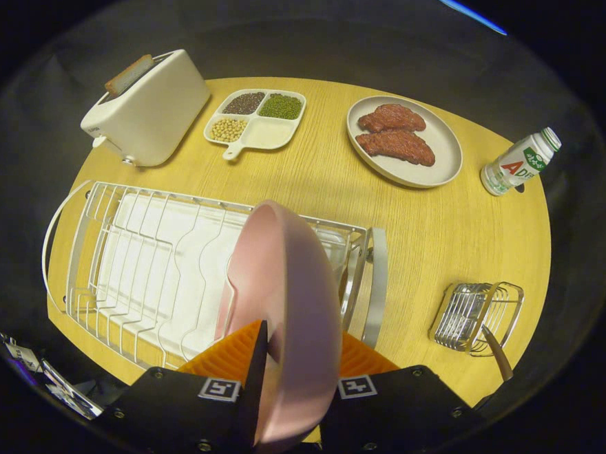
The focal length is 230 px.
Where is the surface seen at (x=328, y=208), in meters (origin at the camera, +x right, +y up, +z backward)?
(0.033, 0.027, -0.290)

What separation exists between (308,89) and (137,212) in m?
0.412

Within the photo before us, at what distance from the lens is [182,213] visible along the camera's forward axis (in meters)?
0.292

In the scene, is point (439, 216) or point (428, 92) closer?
point (439, 216)

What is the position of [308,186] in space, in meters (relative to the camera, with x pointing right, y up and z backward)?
(0.008, 0.063, -0.301)

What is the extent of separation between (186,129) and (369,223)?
35.9 cm

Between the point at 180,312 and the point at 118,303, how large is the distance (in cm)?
13.7

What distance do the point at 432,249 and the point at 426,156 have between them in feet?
0.523

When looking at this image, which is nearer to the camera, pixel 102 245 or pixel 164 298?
pixel 164 298

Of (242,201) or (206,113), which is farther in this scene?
(206,113)

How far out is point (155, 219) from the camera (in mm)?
293

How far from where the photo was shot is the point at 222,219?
11.15 inches

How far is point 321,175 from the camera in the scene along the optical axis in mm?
306

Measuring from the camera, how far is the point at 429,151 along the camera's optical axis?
0.966 feet

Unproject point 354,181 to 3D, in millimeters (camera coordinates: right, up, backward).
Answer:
(72, 72, -302)

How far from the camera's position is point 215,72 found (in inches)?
15.20

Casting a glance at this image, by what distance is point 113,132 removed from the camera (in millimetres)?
204

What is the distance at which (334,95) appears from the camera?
365mm

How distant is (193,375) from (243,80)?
0.570 metres

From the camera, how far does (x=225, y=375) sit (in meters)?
0.071

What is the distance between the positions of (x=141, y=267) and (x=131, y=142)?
0.723 ft
